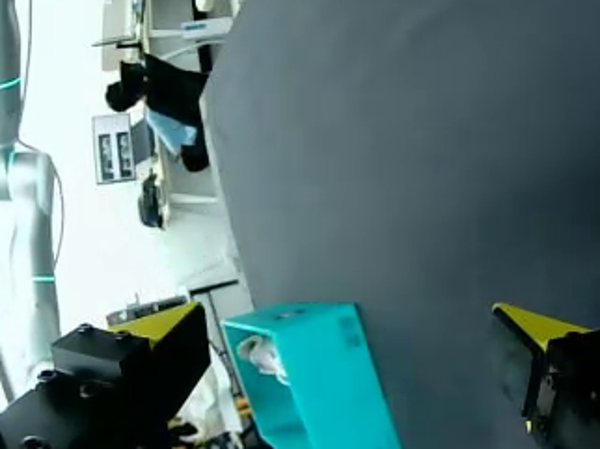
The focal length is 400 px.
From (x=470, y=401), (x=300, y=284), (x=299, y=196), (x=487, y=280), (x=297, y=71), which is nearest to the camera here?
(x=487, y=280)

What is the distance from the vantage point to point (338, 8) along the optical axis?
474mm

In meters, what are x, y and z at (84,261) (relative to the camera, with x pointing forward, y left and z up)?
(2.893, 1.767, -0.362)

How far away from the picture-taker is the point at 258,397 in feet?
2.793

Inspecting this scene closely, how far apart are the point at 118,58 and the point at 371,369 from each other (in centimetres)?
360.1

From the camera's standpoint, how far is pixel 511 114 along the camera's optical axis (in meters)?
0.292

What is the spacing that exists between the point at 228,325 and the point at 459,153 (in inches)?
23.65

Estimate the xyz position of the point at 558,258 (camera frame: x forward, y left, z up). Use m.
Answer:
(0.281, -0.214, -0.036)

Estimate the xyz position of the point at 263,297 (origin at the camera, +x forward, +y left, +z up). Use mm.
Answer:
(1000, 95, -187)

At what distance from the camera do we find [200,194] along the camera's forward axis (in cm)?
325.4

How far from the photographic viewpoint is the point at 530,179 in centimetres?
29.1

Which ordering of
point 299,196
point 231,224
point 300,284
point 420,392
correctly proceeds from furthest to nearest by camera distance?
point 231,224 → point 300,284 → point 299,196 → point 420,392

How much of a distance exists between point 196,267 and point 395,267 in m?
2.972

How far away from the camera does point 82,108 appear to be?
3.051m

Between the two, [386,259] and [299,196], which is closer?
[386,259]

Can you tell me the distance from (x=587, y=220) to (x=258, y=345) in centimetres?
63.6

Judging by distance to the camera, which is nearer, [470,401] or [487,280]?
[487,280]

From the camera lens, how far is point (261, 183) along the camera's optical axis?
0.844 meters

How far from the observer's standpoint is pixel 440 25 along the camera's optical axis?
33.3cm

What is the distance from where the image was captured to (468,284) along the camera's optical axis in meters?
0.382

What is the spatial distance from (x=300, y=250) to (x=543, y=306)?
48.4 cm

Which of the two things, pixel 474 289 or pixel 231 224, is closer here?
pixel 474 289

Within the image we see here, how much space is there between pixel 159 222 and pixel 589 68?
10.183 ft
